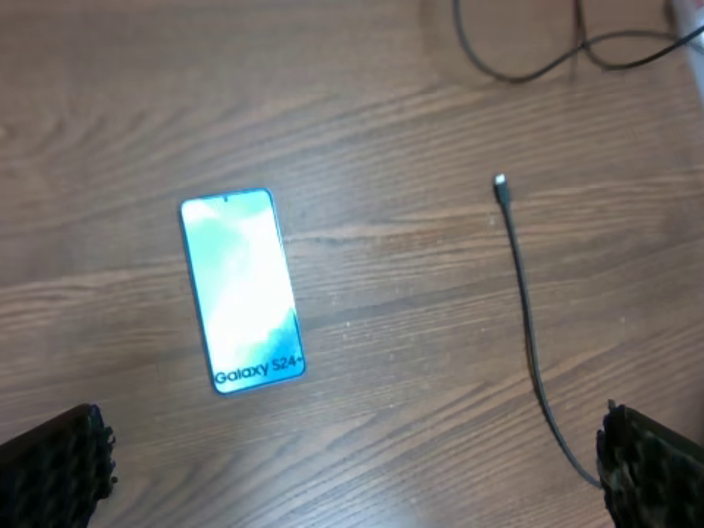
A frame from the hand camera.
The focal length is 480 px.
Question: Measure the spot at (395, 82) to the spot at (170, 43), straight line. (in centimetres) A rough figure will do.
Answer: 20

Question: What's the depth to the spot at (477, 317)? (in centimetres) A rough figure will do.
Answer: 44

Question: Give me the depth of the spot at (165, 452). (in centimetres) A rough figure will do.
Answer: 36

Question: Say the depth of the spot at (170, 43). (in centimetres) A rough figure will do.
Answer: 39

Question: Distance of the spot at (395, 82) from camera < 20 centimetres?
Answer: no

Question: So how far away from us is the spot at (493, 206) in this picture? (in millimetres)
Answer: 457

